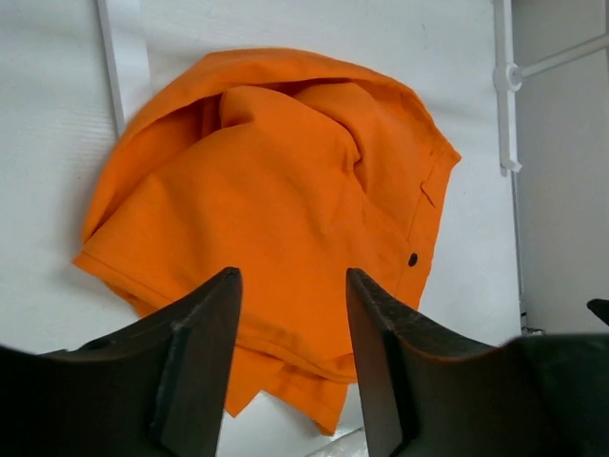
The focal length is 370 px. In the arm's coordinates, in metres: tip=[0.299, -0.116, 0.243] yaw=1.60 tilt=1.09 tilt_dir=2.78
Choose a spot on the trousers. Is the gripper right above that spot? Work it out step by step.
Trousers: pixel (285, 171)
Spot straight below the gripper: (162, 268)
Error right in the picture: about 0.095 m
Error up in the picture: about 0.084 m
Picture right, in the arm's axes = (cos(yaw), sin(yaw)) = (cos(1.60), sin(1.60)) = (-0.029, 1.000)
Picture up, in the arm's axes = (-sin(yaw), cos(yaw)) = (-1.000, -0.029)
Move = error right * picture right + error up * picture up = 0.095 * (-0.029, 1.000) + 0.084 * (-1.000, -0.029) = (-0.087, 0.093) m
Goal = tip + move = (0.299, -0.116) + (-0.087, 0.093) = (0.212, -0.023) m
Length of the move = sqrt((-0.087)^2 + 0.093^2) = 0.127 m
Lined up (within 0.02 m)? 0.127 >= 0.02, so no
